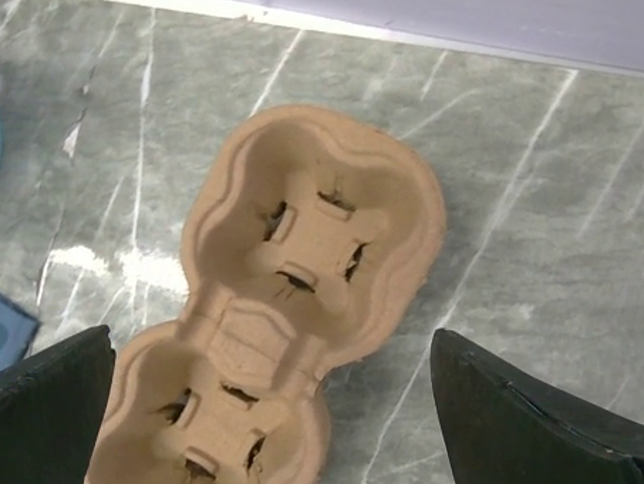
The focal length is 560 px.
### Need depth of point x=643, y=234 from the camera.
30.1 centimeters

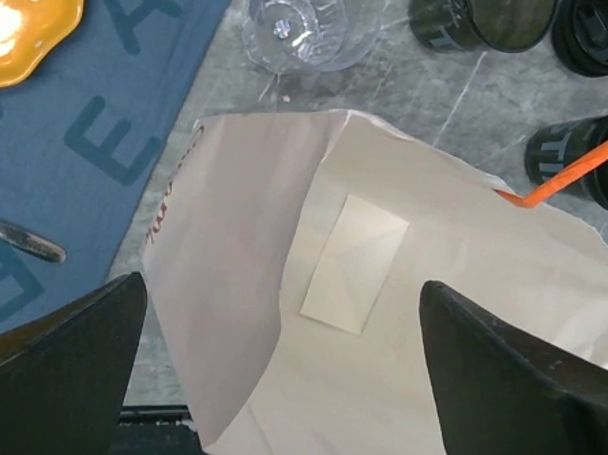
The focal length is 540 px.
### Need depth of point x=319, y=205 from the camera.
44.9 centimeters

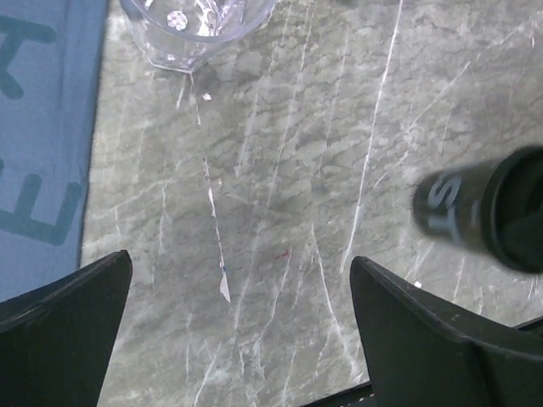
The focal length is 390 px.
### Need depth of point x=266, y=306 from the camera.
30.3 centimeters

